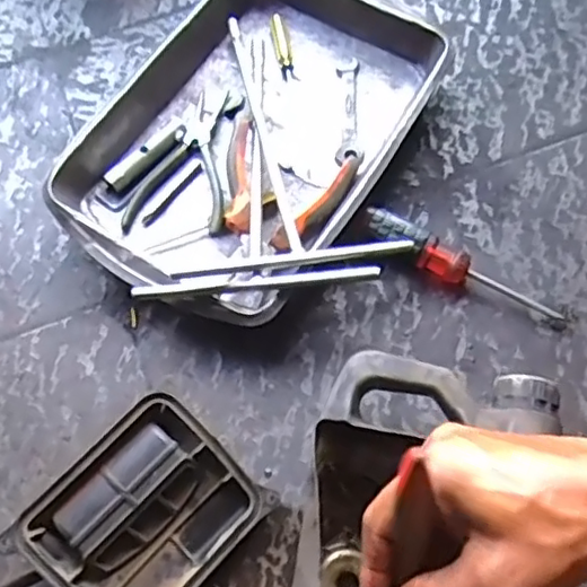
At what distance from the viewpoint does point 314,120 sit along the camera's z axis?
63.8cm

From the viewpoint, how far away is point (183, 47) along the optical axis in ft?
2.146

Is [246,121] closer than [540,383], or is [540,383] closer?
[540,383]

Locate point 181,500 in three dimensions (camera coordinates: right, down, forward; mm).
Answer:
(-83, 153, 509)

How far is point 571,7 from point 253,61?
31.9cm

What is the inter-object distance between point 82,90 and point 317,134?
0.240 m

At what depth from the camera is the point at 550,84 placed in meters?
0.629

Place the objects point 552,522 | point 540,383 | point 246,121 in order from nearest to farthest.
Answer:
point 552,522 → point 540,383 → point 246,121

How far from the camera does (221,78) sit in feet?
2.190

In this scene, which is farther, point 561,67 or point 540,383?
point 561,67

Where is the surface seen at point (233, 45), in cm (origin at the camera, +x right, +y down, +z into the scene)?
(-6.0, -24.6, 67.2)

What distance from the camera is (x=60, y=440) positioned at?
550 mm

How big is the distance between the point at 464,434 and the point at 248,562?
257mm

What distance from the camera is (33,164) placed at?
2.133 ft

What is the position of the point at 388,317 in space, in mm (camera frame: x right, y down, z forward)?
(80, 20, 566)

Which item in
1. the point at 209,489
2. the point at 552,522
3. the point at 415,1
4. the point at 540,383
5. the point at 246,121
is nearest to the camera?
the point at 552,522

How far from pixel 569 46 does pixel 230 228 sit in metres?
0.373

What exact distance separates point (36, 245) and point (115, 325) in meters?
0.110

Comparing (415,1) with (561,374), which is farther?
(415,1)

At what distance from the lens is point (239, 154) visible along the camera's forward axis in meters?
0.591

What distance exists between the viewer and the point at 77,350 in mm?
578

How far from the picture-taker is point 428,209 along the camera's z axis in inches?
23.66

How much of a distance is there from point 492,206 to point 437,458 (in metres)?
0.347
